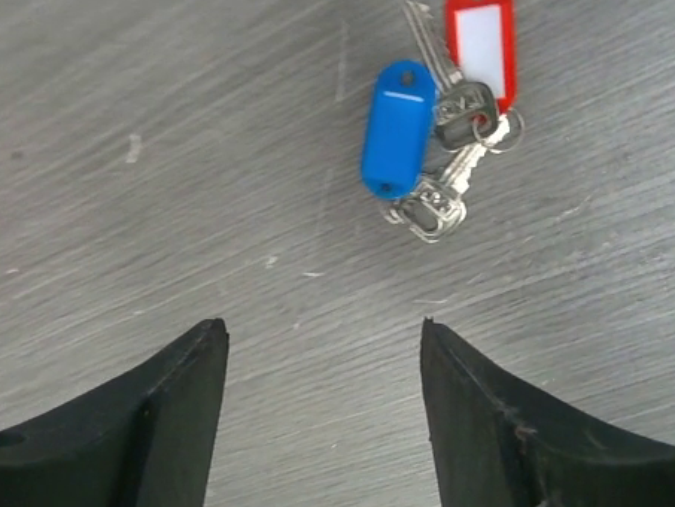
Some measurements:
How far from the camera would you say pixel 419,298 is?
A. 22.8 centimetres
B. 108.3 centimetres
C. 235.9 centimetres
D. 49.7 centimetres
A
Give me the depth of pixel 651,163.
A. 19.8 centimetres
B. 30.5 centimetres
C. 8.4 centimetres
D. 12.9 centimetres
A
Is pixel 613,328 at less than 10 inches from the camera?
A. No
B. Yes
B
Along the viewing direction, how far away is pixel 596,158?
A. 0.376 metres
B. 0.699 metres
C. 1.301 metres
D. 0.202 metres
D
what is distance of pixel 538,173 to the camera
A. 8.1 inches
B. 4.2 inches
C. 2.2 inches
A
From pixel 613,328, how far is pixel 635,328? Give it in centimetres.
0.8 centimetres
